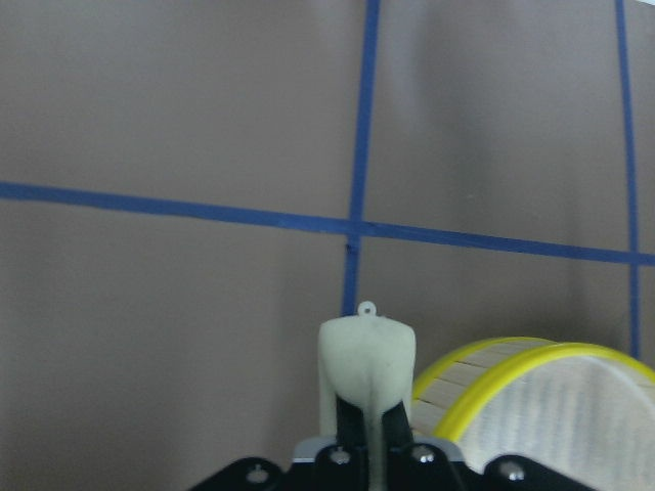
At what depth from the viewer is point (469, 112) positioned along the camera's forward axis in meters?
0.356

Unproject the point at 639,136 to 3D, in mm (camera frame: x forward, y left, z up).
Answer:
(404, -263, 93)

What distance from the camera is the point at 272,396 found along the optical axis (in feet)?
0.943

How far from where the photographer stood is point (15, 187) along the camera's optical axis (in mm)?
262

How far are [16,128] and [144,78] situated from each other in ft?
0.252

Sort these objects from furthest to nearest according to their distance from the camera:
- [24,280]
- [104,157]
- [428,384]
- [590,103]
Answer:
[590,103], [428,384], [104,157], [24,280]

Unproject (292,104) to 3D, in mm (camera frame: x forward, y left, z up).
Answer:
(316, 27, 93)

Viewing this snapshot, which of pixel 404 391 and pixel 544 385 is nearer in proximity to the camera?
pixel 404 391

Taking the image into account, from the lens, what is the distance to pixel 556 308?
0.356 m

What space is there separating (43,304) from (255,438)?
0.463ft

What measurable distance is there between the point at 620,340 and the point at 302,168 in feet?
0.925

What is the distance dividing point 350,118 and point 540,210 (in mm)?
164

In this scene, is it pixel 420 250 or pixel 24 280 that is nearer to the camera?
pixel 24 280

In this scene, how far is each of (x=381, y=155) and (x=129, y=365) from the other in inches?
8.17

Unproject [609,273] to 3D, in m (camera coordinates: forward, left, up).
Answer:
(0.375, -0.220, -0.023)

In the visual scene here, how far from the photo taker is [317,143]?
12.51 inches

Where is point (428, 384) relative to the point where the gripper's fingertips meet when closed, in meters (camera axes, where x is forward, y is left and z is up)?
(0.142, -0.050, -0.031)

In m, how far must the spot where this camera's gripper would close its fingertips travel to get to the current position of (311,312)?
0.144

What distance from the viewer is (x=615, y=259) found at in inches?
14.92

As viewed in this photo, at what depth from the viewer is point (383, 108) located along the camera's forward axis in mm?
336

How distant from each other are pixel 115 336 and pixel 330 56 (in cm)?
22.7

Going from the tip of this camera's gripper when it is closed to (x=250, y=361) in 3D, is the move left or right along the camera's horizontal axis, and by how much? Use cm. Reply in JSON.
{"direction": "left", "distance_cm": 6.1}

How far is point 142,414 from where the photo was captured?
10.45 inches

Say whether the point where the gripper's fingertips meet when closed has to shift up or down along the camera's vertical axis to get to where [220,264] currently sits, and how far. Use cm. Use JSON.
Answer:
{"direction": "up", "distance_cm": 4.6}

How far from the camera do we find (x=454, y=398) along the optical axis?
27.1cm

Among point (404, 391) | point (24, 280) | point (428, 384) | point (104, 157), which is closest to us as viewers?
point (404, 391)
